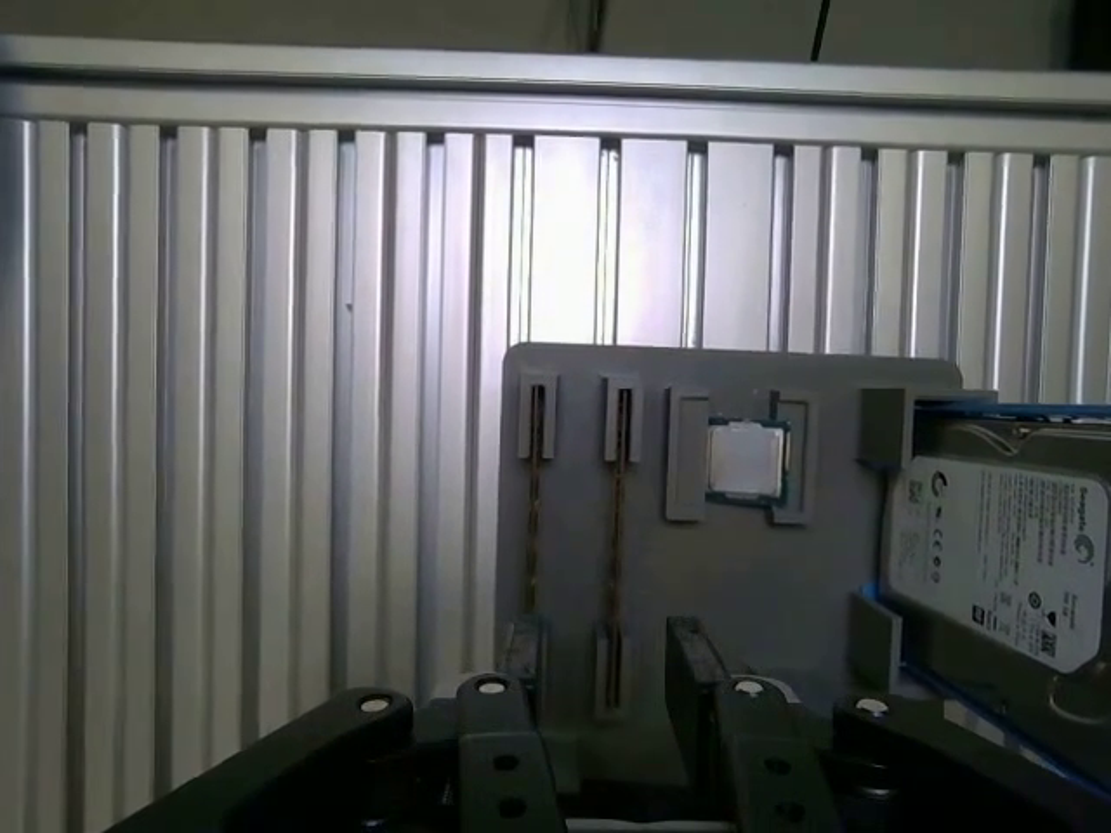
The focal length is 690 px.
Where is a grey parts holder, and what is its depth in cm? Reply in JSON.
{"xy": [769, 577], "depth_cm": 30.8}
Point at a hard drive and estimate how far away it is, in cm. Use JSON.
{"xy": [993, 571], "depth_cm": 23.2}
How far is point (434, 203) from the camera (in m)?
0.310
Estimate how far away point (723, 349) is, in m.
0.307
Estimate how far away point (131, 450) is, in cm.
31.1
